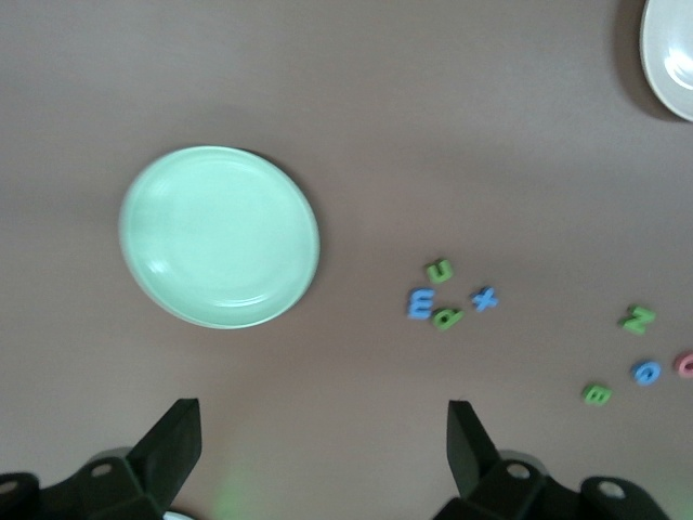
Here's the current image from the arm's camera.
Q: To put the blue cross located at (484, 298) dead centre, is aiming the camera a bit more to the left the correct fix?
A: no
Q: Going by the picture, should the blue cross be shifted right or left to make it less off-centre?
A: left
